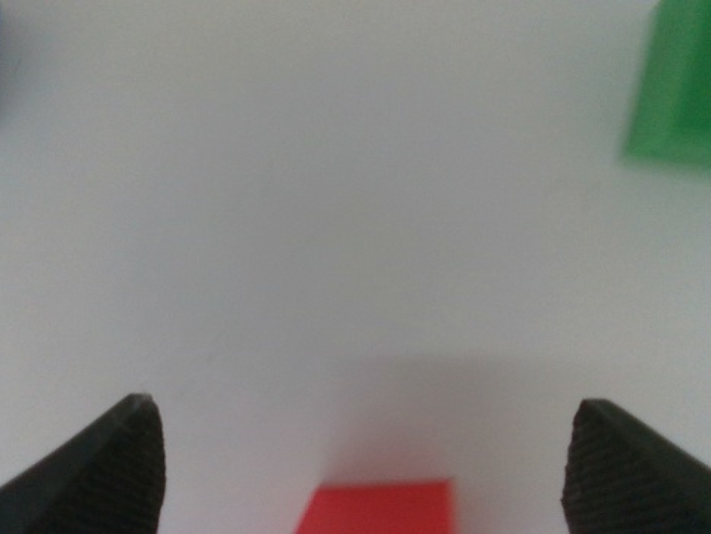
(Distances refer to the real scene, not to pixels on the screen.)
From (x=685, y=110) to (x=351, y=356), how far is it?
0.133 m

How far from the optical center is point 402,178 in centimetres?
24.1

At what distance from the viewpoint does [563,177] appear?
23.7 centimetres

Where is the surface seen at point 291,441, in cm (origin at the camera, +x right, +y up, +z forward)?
(-2.4, -6.5, 25.0)

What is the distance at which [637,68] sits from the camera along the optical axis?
23.2cm

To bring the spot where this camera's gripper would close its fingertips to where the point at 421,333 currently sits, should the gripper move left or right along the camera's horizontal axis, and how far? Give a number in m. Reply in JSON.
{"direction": "right", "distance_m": 0.022}

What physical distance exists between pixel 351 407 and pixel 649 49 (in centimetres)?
16.0

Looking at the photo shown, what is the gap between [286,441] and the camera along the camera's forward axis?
25.1 cm

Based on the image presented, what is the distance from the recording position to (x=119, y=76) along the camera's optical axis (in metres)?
0.247

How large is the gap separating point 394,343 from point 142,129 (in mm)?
123

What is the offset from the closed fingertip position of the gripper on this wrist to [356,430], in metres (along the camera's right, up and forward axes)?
(-0.001, -0.029, 0.130)

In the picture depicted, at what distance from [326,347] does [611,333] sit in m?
0.101

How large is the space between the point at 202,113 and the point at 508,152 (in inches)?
4.40

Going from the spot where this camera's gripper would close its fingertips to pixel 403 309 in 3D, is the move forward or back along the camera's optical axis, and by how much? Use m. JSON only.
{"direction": "forward", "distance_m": 0.126}

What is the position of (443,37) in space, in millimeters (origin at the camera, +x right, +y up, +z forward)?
(31, 80, 237)

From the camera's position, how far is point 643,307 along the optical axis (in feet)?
0.785

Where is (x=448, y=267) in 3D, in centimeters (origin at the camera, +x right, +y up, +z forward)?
(3.3, 0.0, 24.2)

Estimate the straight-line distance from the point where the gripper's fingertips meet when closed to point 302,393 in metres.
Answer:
0.133

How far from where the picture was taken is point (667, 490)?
0.290 ft

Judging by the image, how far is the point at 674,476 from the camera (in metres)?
0.090

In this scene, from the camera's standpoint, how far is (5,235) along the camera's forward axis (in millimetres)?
256

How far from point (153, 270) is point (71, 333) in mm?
41
